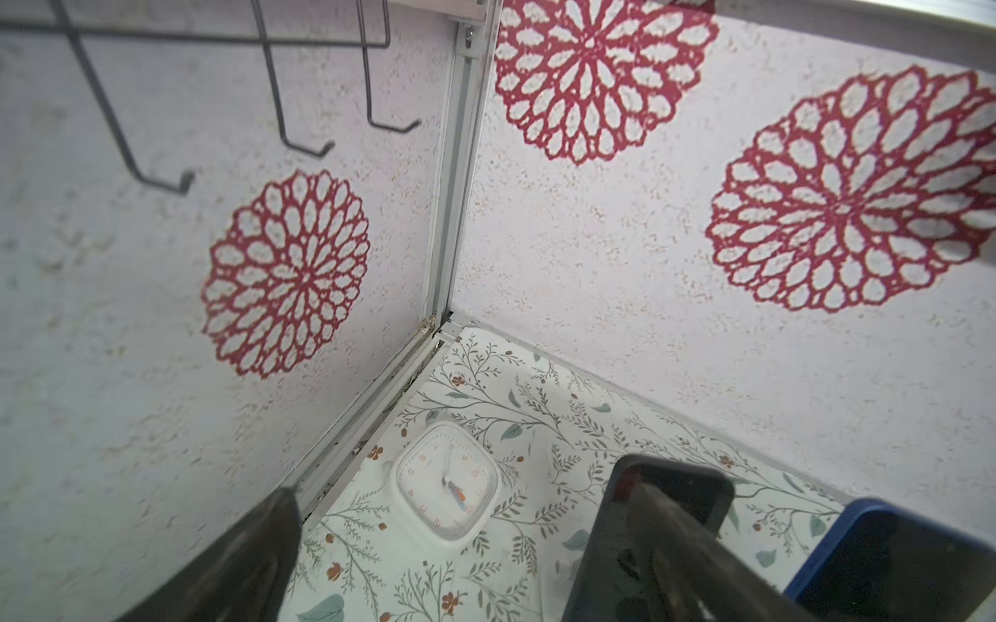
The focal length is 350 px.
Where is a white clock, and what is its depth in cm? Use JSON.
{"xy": [444, 482], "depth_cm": 30.8}
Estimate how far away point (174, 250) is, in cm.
19.7
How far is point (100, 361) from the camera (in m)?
0.18
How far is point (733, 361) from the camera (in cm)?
42.0
